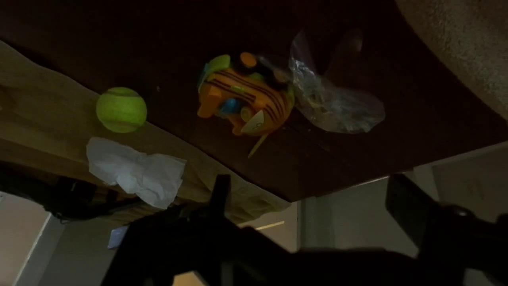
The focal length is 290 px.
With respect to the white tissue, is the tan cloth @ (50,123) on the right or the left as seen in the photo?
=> Left.
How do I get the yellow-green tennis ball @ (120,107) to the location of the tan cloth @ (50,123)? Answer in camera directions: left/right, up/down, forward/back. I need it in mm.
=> Left 170 millimetres, down 12 millimetres and forward 113 millimetres.
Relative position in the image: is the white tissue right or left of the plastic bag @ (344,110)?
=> Left.
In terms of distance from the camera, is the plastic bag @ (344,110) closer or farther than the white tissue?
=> Closer.
